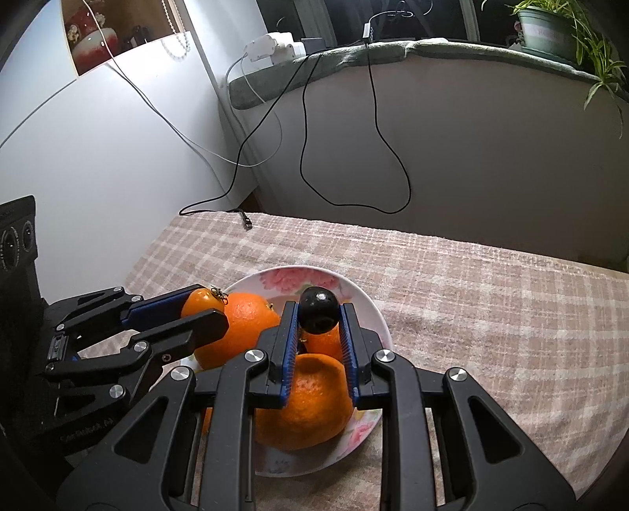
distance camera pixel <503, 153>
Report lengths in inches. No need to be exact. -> 13 in
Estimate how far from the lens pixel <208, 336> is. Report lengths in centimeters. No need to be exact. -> 11 cm
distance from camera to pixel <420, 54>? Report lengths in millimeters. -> 275 mm
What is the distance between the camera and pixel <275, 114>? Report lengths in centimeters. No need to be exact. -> 48 cm
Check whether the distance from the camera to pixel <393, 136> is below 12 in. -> Nope
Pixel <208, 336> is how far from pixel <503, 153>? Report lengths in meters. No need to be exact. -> 0.52 m
